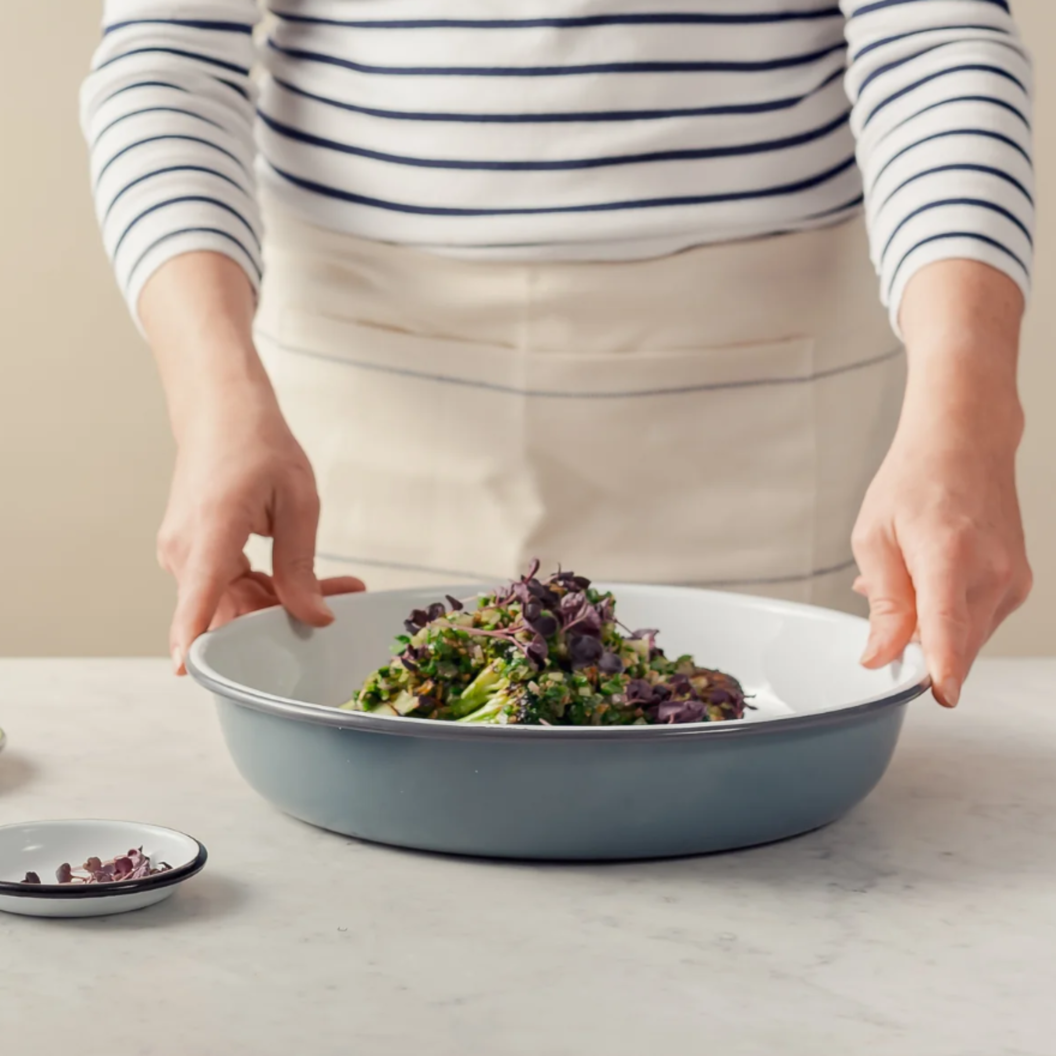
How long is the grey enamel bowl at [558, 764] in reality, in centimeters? 29.8 cm
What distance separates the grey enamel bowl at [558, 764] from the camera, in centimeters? 101.2 cm
